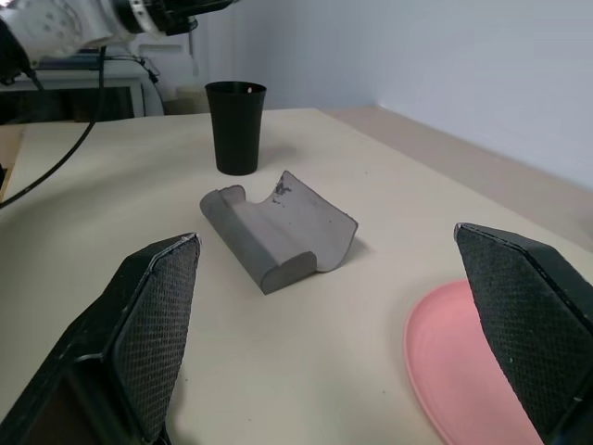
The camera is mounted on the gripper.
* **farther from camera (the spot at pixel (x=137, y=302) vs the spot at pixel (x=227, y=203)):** spot at pixel (x=227, y=203)
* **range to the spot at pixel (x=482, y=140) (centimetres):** 70.9
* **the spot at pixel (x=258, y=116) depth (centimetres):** 49.5
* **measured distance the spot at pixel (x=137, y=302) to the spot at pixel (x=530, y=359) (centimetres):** 7.5
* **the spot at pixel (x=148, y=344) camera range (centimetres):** 6.7
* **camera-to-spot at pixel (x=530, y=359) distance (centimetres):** 7.1
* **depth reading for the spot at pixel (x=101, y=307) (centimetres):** 6.3
